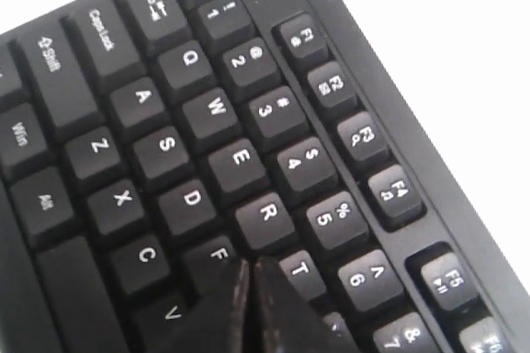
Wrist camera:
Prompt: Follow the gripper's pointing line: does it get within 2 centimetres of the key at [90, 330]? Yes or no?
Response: no

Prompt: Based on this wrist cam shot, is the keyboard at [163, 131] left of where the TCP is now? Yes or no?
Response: yes

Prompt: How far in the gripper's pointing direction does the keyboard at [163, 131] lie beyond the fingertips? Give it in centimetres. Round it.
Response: 4 centimetres

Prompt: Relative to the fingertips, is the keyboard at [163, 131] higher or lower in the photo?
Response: higher

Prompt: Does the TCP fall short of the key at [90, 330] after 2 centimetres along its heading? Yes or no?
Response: no

